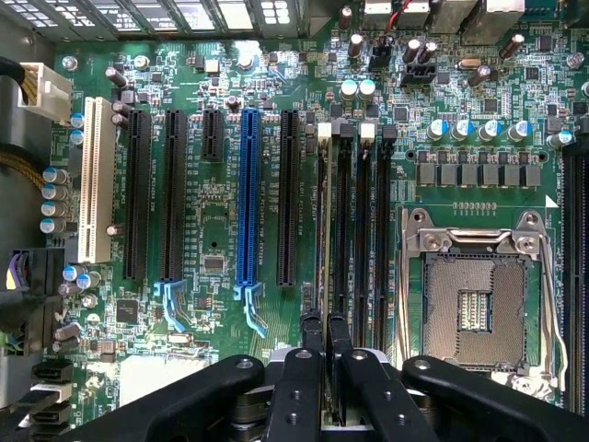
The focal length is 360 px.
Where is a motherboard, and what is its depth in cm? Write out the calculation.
Location: (363, 174)
Edge pixels: (43, 220), (562, 206)
Span in pixels = sqrt((562 - 43)^2 + (220 - 206)^2) = 519 px
Real span ≈ 26.9 cm
Depth = focal length * real span / span in pixels = 360 * 26.9 / 519 = 18.7 cm
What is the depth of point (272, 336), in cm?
19.0
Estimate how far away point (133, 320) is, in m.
0.195
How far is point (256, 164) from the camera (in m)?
0.185
